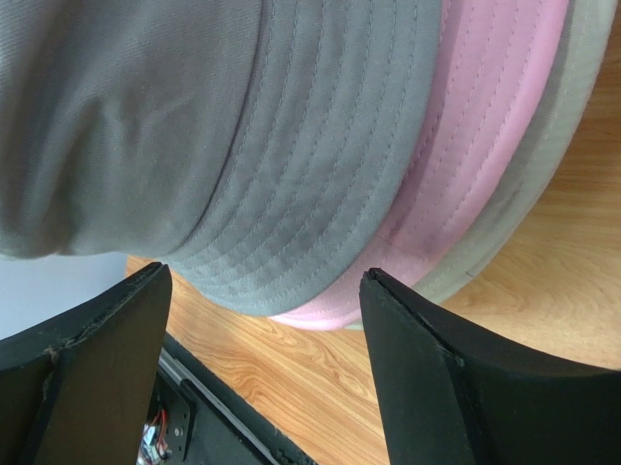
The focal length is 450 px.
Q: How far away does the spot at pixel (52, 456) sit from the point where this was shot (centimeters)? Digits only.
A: 6.9
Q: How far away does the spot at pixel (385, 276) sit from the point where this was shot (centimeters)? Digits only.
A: 13.5
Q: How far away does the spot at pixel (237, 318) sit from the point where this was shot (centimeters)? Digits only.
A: 46.8
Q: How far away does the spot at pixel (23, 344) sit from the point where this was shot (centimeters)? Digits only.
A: 7.8
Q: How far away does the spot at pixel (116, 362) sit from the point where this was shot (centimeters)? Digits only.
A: 9.8
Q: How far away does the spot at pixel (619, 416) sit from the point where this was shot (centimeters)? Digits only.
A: 4.8
